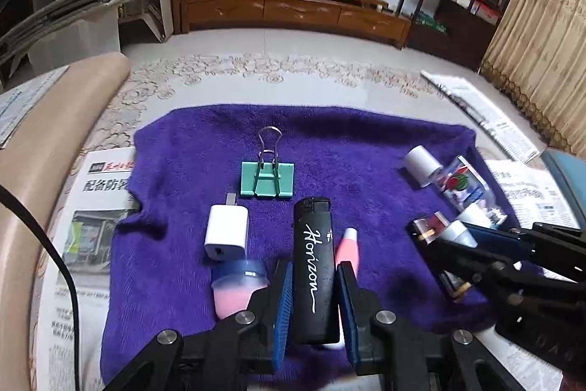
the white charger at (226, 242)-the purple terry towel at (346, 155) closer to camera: The white charger
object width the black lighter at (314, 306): 0.8 in
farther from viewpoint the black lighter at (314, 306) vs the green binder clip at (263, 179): The green binder clip
